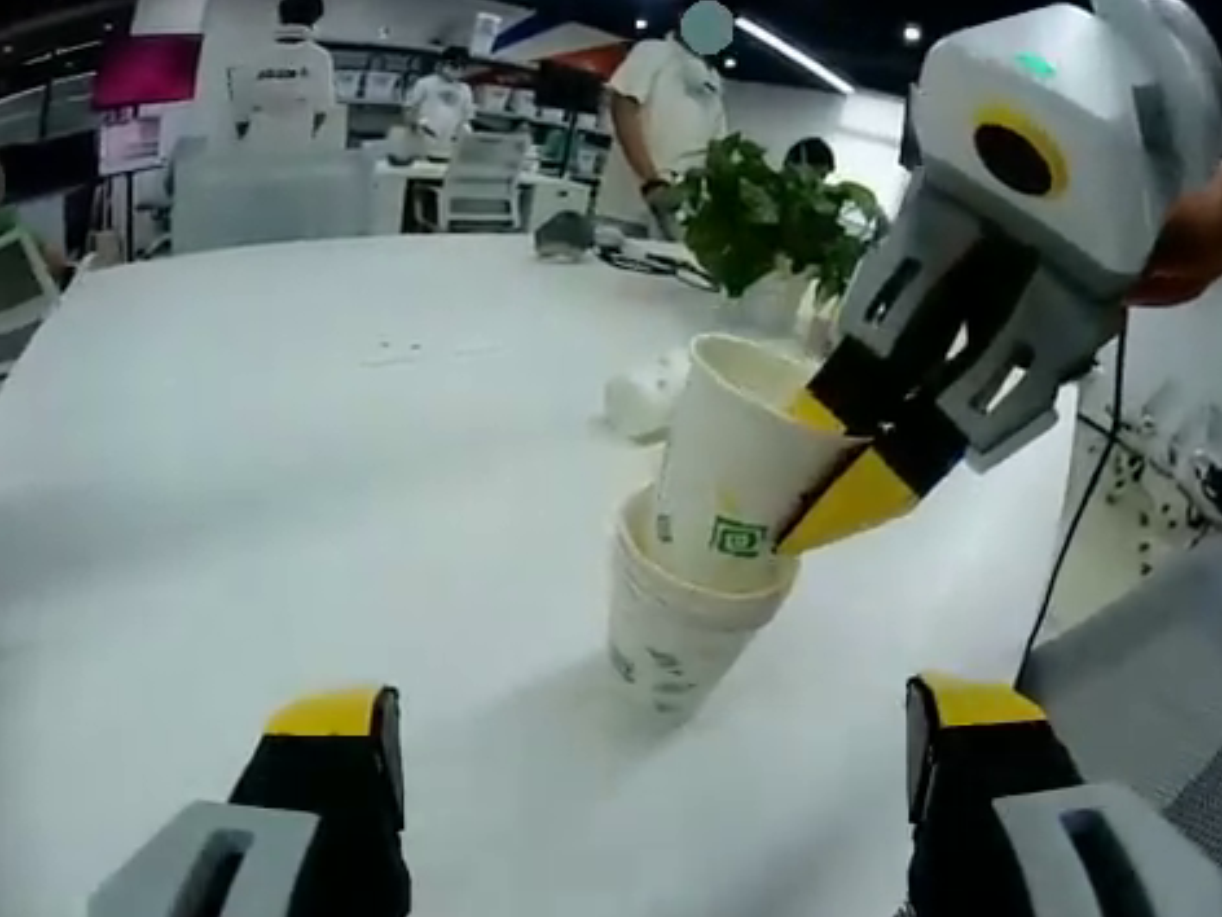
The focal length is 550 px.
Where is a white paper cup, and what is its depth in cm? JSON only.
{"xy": [744, 459], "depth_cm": 16.4}
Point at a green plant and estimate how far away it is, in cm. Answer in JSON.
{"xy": [754, 216], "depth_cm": 74.3}
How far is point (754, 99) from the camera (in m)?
5.498
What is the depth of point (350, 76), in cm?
342.5
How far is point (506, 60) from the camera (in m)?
4.450
